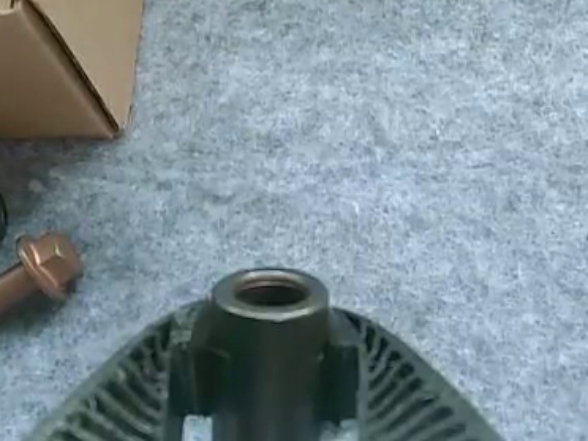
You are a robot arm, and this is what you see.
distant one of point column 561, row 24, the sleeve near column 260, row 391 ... point column 561, row 24
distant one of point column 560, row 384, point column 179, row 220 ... point column 179, row 220
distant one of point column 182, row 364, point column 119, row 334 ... point column 119, row 334
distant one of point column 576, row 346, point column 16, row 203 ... point column 16, row 203
